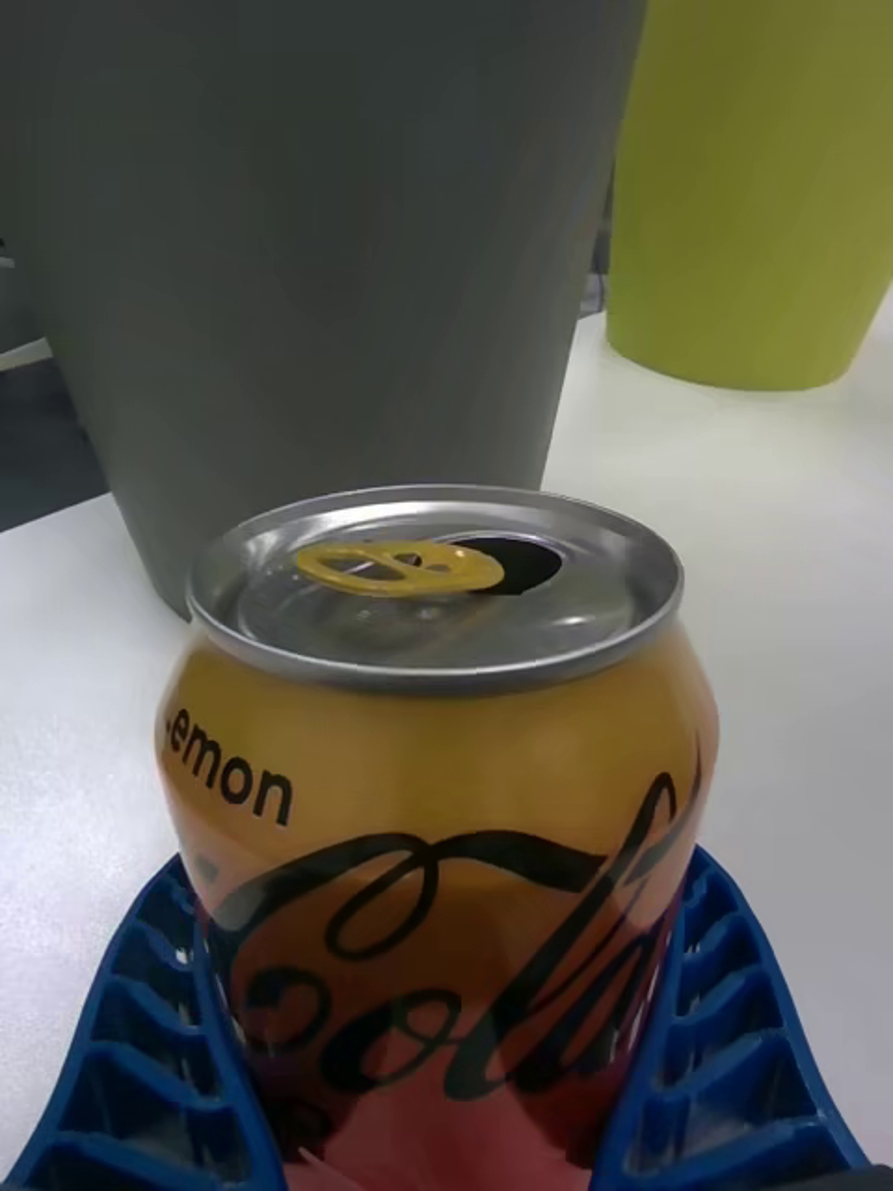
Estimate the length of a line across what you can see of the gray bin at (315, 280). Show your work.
Actual span: about 15.5 cm
Edge pixels: (34, 309), (577, 309)
Apparent span = 577 - 34 = 543 px
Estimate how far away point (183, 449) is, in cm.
20.4
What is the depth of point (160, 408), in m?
0.196
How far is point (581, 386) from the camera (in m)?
0.436
